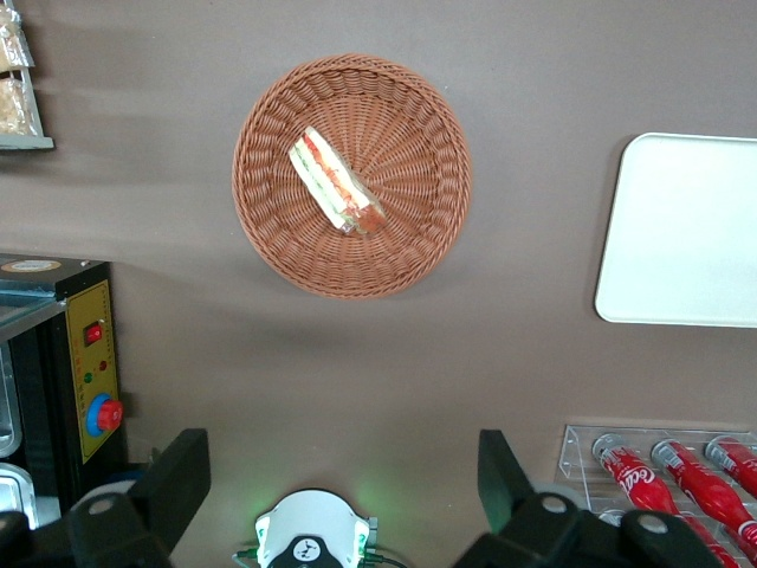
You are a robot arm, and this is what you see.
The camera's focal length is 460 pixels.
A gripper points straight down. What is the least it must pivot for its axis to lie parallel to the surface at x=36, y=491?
Approx. 83°
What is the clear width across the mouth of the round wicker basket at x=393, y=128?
Approx. 0.276 metres
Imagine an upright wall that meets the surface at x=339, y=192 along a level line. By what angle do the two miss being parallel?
Approx. 48°
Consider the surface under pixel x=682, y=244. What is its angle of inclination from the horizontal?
Approx. 0°
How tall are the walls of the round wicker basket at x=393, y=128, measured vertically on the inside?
Approx. 0.047 metres
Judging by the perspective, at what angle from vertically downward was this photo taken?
Approx. 15°
